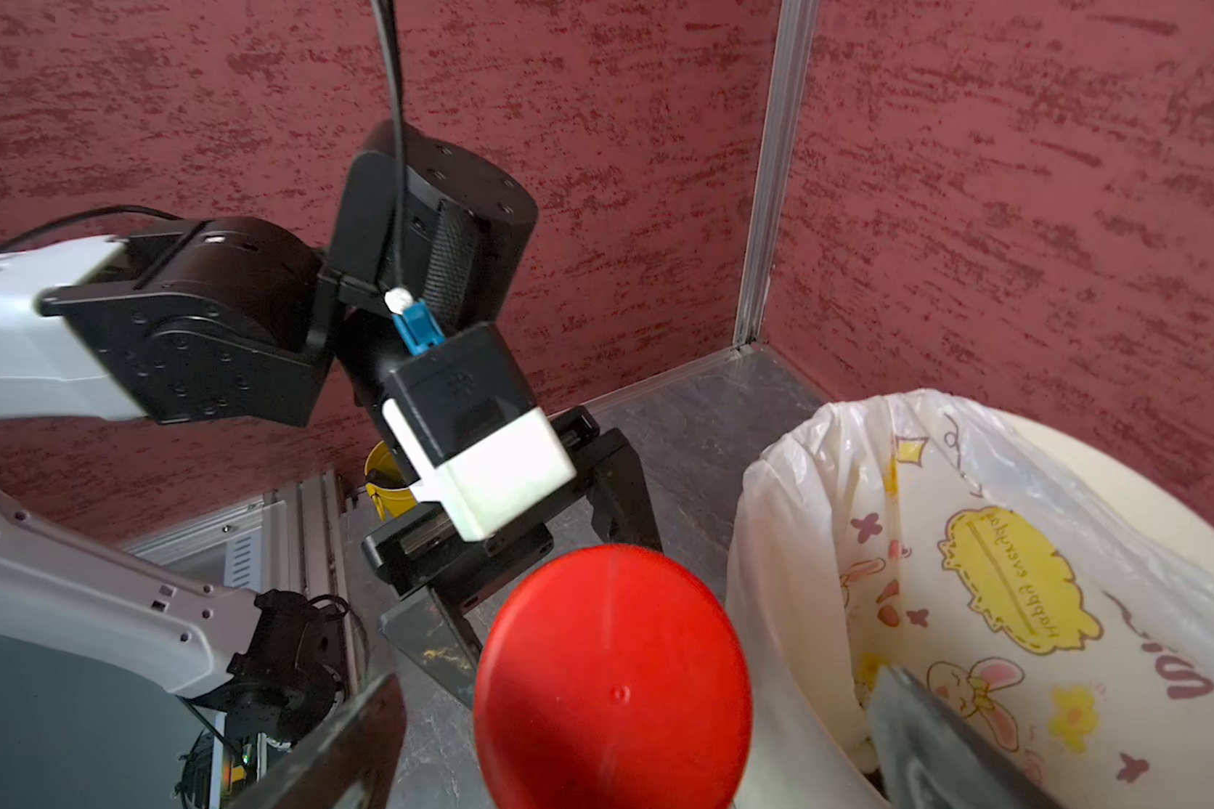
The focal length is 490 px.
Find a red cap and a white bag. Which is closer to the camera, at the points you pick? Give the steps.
Red cap: pixel (615, 697), depth ≈ 10.7 cm
White bag: pixel (925, 549), depth ≈ 34.3 cm
Depths: 10.7 < 34.3
Answer: red cap
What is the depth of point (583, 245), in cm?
67.8
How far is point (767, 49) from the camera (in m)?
0.644
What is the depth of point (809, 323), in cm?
80.4
